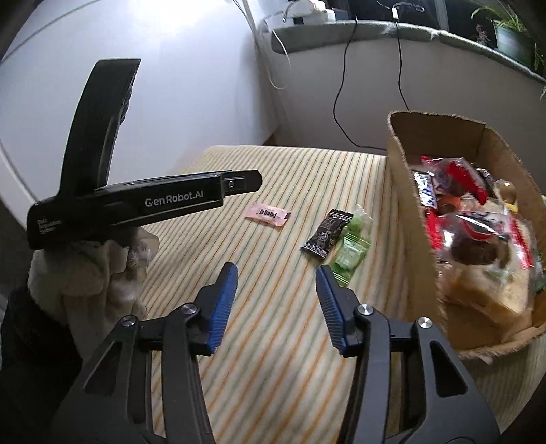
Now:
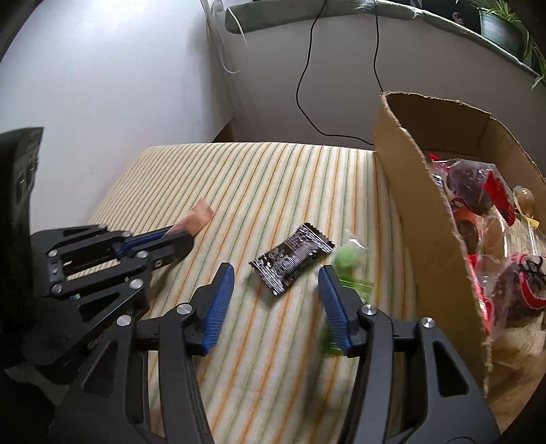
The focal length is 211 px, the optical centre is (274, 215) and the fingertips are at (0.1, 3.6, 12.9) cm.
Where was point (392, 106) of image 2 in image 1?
[397, 122]
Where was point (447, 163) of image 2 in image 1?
[434, 162]
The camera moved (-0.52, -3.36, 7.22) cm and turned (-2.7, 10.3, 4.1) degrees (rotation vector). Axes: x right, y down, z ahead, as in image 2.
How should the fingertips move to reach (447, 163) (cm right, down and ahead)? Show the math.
Match in image 1: (434, 162)
Lens distortion: large, but it mostly cancels out here
Without the rotation = (434, 162) rotated by (2.7, -10.3, -4.1) degrees = (379, 149)
Disparity in x = 379 − 447 = -68 px
Pixels from centre = 379 − 274 = 105 px
Depth = (focal length × move right − pixels from centre × move ahead) / disparity = (211 × (-0.52) − 105 × 7.22) / (-68) = (-109.72 − 758.1) / (-68) = -867.82 / (-68) = 12.8 cm
Right of the camera ≈ 14.4 cm
Down from the camera ≈ -4.3 cm
From the fingertips = (right, down, depth) − fingertips = (14.4, -4.3, 12.8) − (0.1, 3.6, 12.9) = (14.3, -7.9, -0.1) cm
Would closing now pinch that exact spot? no
